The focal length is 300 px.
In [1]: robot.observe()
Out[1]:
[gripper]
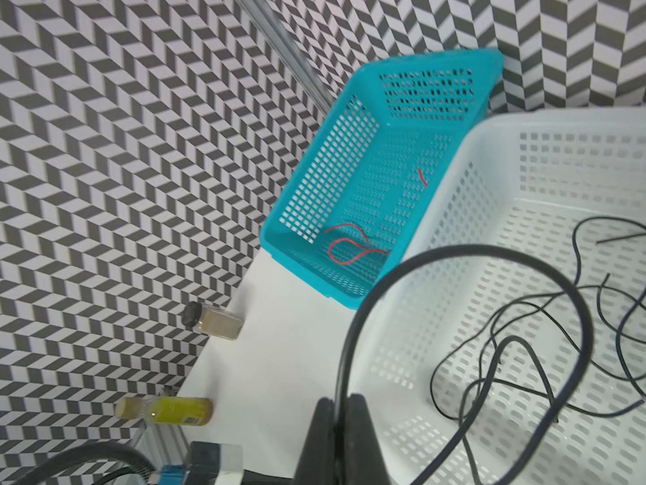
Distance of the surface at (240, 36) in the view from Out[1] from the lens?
57.4 cm
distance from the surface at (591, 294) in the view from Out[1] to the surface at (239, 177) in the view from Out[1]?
60.6 cm
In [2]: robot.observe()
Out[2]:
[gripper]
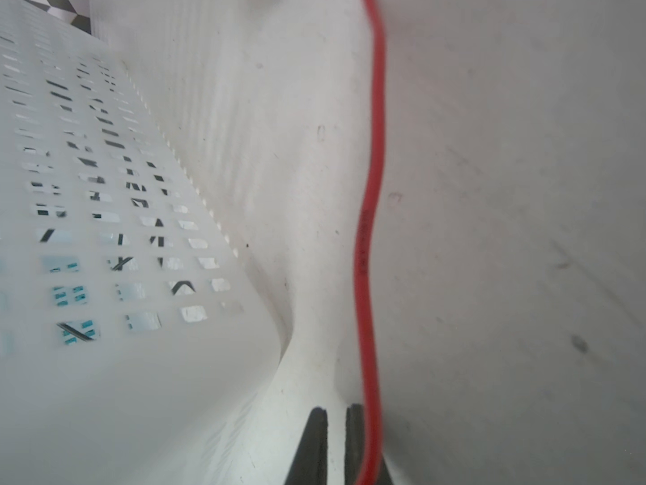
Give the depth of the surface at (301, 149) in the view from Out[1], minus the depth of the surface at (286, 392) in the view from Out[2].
61.1 cm
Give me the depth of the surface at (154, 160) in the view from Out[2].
14.8 cm
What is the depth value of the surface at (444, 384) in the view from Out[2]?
7.1 cm
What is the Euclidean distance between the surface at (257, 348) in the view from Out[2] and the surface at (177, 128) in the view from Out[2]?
12.5 cm
